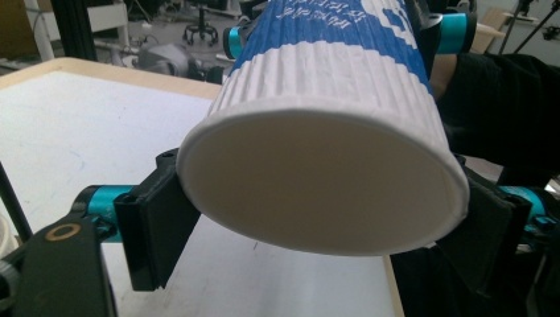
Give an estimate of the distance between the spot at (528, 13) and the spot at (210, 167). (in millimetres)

2516

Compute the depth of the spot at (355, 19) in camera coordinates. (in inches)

3.1

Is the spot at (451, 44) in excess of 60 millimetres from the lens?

Yes

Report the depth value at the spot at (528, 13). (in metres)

1.800

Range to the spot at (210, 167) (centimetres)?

7.6

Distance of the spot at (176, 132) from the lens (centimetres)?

37.4

